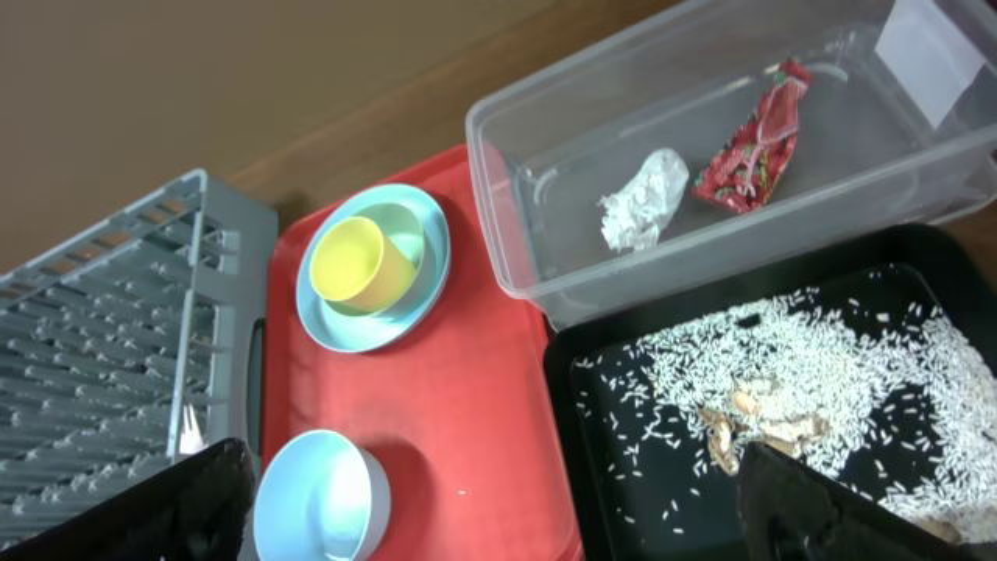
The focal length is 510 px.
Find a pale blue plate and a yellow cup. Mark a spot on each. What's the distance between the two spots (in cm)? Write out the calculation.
Pale blue plate: pixel (345, 334), depth ≈ 50.6 cm
Yellow cup: pixel (362, 273), depth ≈ 41.4 cm
Difference in the image plane ≈ 7.3 cm
Depth difference = 50.6 - 41.4 = 9.2 cm
Straight-line distance = √(difference in the image plane² + depth difference²) = √(7.3² + 9.2²) = 11.7 cm
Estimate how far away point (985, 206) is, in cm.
33.2
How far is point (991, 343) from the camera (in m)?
0.295
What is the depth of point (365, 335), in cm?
49.2
